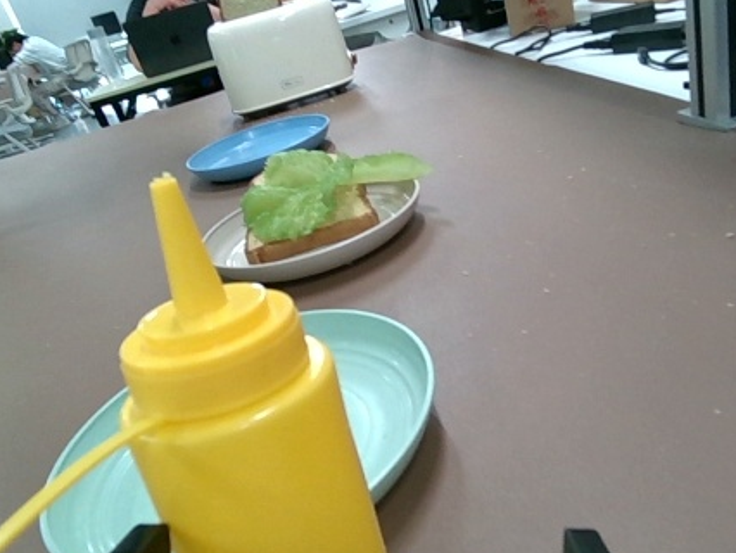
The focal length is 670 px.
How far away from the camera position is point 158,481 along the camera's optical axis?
0.127 metres

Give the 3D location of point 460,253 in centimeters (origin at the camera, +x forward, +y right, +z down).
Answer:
(50.0, 7.0, -1.7)

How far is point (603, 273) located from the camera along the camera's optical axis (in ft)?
1.363

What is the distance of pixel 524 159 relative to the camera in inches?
25.57

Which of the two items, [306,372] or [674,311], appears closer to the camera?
[306,372]

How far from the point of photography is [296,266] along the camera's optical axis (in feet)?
1.688

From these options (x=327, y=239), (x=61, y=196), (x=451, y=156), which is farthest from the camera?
(x=61, y=196)

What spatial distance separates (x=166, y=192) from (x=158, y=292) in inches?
19.19

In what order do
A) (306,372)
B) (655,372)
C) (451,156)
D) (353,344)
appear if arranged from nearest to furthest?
1. (306,372)
2. (655,372)
3. (353,344)
4. (451,156)

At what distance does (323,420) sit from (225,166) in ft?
2.476

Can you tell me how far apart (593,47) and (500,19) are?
0.516 meters

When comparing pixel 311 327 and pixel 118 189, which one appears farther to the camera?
pixel 118 189

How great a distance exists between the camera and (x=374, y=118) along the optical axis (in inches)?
38.56

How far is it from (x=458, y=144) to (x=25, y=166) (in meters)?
1.081

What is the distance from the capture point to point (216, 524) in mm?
126

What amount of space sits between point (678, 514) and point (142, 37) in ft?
9.155

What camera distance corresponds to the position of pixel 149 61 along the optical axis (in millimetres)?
2687

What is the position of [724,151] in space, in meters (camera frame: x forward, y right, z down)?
(0.533, 0.295, -0.104)

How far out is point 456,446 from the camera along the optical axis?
1.023ft

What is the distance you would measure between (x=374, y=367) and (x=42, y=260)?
1.855ft

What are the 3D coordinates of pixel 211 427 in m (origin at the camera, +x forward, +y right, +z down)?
(0.120, -0.028, 0.027)

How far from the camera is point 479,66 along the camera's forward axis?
112.0 centimetres

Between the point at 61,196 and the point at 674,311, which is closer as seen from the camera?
the point at 674,311
